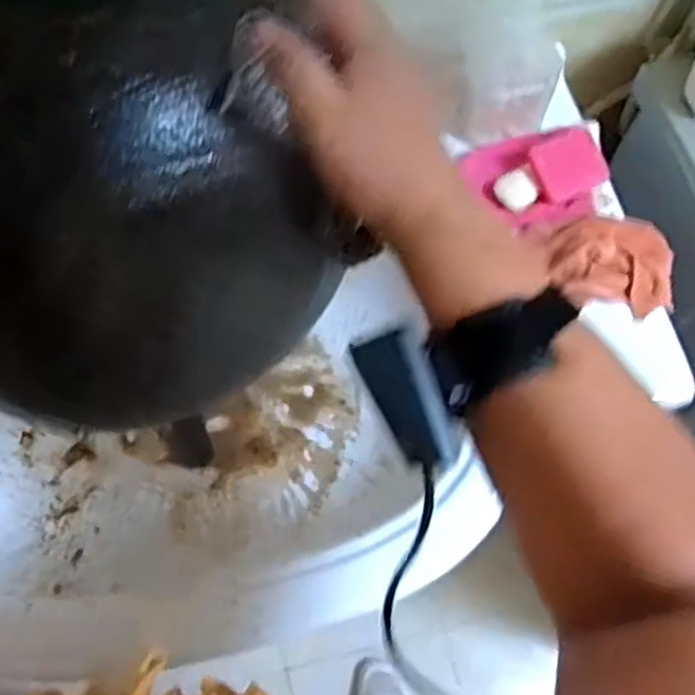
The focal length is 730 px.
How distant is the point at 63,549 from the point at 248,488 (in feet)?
0.604

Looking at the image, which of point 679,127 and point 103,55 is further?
point 679,127

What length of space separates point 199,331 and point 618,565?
244 millimetres

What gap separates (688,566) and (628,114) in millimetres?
737

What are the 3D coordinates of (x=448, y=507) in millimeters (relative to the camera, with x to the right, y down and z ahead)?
(84, 136, 617)

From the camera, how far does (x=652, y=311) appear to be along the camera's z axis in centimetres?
68.8

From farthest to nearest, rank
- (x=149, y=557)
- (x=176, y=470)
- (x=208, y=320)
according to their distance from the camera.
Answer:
(x=176, y=470), (x=149, y=557), (x=208, y=320)

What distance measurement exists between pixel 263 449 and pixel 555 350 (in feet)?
1.562

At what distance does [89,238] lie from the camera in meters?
0.339

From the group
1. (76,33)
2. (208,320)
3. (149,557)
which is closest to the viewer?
(76,33)

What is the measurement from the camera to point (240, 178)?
361 millimetres

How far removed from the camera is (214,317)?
0.412 metres

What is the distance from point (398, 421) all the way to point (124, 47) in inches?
8.21

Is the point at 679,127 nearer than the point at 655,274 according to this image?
No

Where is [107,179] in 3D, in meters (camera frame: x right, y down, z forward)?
(-0.109, -0.075, 0.326)

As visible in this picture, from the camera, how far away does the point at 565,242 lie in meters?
0.694

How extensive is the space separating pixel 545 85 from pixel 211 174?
47.9 centimetres

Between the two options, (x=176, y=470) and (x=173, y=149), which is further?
(x=176, y=470)

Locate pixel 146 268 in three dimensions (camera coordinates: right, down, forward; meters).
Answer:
(-0.101, -0.039, 0.361)

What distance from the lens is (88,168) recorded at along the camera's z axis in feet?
1.062

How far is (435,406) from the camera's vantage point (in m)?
0.341

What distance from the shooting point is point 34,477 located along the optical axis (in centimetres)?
71.9

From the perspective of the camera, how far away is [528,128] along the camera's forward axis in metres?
0.754
